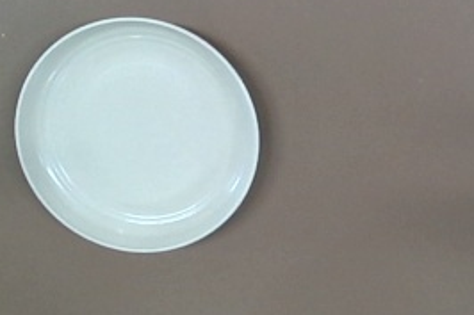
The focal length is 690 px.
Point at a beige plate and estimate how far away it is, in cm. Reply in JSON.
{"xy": [138, 134], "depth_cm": 57.9}
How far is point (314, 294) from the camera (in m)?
0.62
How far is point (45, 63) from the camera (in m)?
0.55
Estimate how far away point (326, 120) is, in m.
0.58
